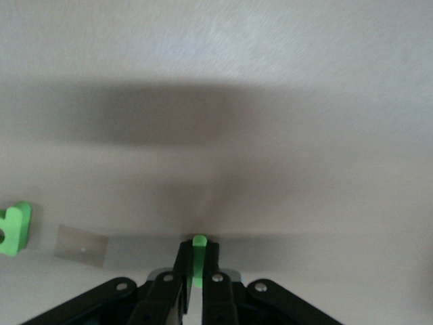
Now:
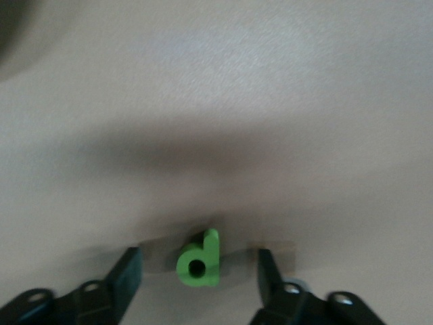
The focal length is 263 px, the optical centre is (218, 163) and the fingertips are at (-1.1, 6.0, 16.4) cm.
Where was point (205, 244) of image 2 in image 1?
[7, 214]
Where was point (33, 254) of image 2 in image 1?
out of view
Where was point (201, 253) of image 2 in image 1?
[3, 222]
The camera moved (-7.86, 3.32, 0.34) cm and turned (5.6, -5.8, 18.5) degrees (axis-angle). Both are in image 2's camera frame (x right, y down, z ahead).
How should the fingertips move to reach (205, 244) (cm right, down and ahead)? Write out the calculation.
Same point in image 1: (7, 214)
Lens distortion: small
Corrected for the turn = (7, 214) rotated by (-5.6, 5.8, -18.5) degrees = (70, 295)
Parallax in x = 70 - 205 = -135 px
Pixels from centre = 70 - 218 = -148 px
Depth = (focal length * move right - pixels from centre * move ahead) / parallax = (263 * (-7.86) - (-148) * 0.34) / (-135) = (-2067.18 - (-50.32)) / (-135) = -2016.86 / (-135) = 14.9 cm
Right of the camera = (x - centre x) * depth / focal length = (205 - 218) * 14.9 / 263 = -0.7 cm
Down from the camera = (y - centre y) * depth / focal length = (244 - 163) * 14.9 / 263 = 4.6 cm
Offset = (right, down, depth) - fingertips = (-0.7, 4.6, 14.9) - (-1.1, 6.0, 16.4) = (0.4, -1.4, -1.5) cm
Would the fingertips close on that exact spot? maybe
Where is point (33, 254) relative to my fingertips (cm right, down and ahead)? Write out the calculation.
Same point in image 1: out of view, so can't triangulate
Depth by eye ≈ 15.3 cm
Right of the camera = (x - centre x) * depth / focal length = (33 - 218) * 15.3 / 263 = -10.8 cm
Down from the camera = (y - centre y) * depth / focal length = (254 - 163) * 15.3 / 263 = 5.3 cm
Offset = (right, down, depth) - fingertips = (-10.8, 5.3, 15.3) - (-1.1, 6.0, 16.4) = (-9.7, -0.7, -1.1) cm
Would the fingertips close on that exact spot? no
